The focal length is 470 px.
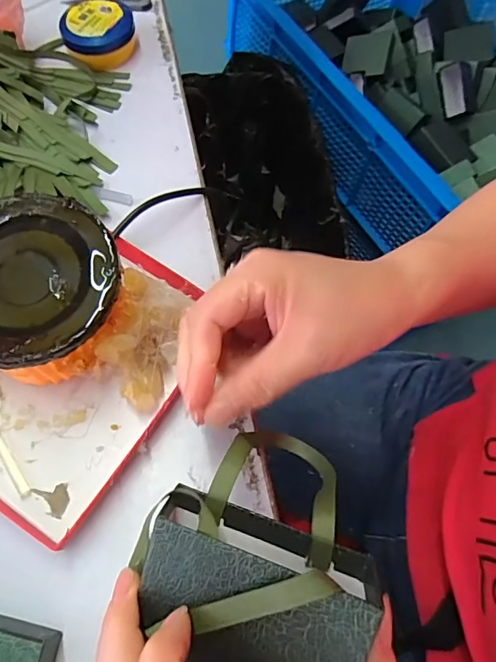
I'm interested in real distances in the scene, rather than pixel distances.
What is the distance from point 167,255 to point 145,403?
12.4 cm

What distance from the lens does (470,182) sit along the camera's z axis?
81.6 centimetres

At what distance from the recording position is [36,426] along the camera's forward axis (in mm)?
300

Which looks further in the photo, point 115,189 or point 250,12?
point 250,12

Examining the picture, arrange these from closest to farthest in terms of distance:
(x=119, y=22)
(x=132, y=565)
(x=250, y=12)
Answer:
(x=132, y=565) < (x=119, y=22) < (x=250, y=12)

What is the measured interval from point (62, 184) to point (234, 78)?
636 mm

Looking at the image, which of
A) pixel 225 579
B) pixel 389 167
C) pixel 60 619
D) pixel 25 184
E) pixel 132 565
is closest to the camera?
pixel 225 579

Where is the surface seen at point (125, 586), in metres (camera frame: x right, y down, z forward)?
(-0.054, 0.111, 0.197)

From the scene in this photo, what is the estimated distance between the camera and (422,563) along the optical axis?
1.181 feet

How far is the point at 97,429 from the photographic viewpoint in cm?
30.6

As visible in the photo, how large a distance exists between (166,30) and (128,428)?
41.7cm

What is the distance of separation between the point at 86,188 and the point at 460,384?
374 millimetres

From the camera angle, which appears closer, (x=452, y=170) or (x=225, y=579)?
(x=225, y=579)

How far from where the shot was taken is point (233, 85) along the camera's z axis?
35.51 inches

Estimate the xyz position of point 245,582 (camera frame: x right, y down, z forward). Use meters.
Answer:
(-0.002, 0.100, 0.187)

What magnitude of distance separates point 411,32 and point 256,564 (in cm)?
125.6

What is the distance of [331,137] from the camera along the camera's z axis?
906 millimetres

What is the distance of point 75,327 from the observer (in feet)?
0.836

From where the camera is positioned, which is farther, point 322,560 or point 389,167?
point 389,167

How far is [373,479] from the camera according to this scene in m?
0.449

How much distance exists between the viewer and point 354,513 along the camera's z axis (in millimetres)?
455

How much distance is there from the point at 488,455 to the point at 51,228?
284 millimetres

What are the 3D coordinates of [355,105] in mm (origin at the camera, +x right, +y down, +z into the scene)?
(162, -359, 776)
